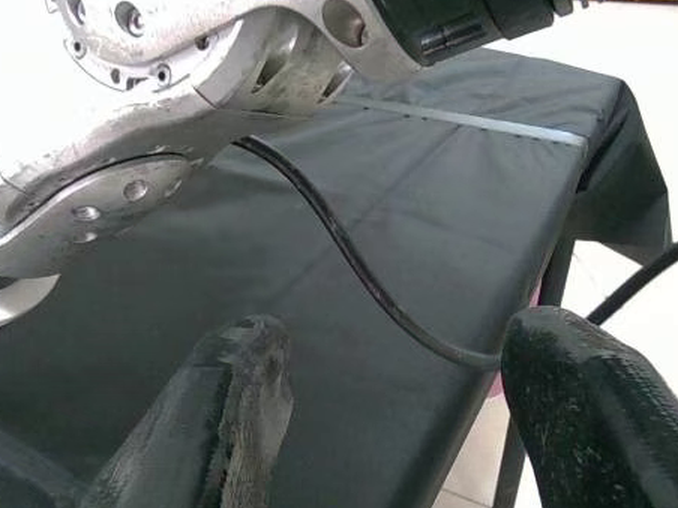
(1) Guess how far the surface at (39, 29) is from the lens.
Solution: Estimated at 4.8 inches.
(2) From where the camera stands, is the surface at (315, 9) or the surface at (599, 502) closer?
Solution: Pretty sure it's the surface at (599, 502).
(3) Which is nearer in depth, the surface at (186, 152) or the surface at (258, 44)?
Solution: Should be the surface at (258, 44).
